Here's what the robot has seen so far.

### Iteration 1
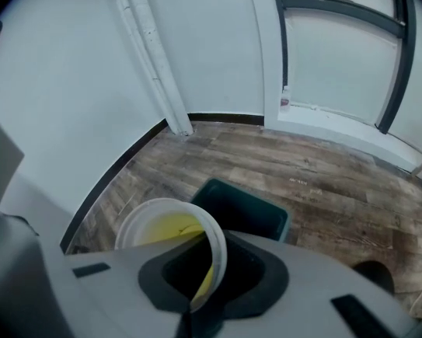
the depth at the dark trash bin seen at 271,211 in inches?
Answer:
~7.5 inches.
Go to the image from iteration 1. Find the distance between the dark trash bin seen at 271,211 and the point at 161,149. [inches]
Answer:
~38.0 inches.

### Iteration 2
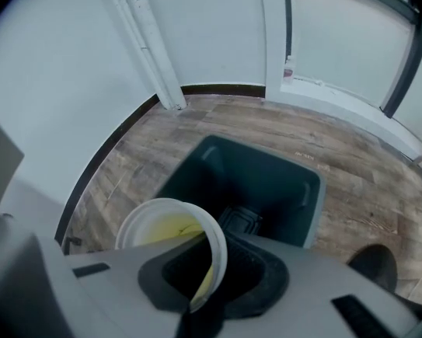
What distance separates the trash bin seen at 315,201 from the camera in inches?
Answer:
~3.7 inches.
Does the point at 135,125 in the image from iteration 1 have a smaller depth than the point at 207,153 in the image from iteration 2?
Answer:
No.
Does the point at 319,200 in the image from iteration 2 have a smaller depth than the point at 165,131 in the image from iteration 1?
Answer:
Yes.

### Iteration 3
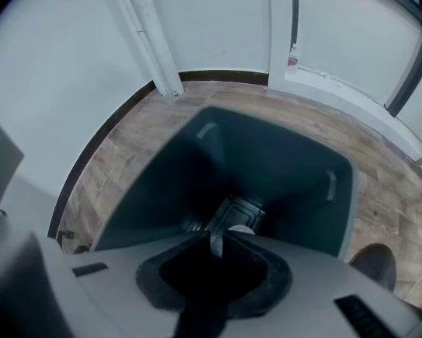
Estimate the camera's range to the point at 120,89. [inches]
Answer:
~28.8 inches.
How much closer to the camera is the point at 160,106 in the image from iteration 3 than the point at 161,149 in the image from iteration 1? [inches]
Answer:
8.2 inches.
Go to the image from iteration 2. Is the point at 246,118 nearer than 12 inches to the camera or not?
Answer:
No.
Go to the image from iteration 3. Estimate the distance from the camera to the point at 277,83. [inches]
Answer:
~21.8 inches.
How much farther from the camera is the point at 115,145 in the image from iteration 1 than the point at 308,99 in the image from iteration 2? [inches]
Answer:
14.9 inches.
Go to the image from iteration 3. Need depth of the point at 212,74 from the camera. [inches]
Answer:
~28.5 inches.
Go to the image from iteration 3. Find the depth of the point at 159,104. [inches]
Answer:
~30.2 inches.
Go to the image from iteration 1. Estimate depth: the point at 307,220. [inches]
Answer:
~13.8 inches.
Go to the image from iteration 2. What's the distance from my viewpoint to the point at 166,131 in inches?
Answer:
~28.8 inches.
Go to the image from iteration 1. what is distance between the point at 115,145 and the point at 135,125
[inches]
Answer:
~10.3 inches.
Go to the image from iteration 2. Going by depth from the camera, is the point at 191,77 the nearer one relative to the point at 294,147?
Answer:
No.
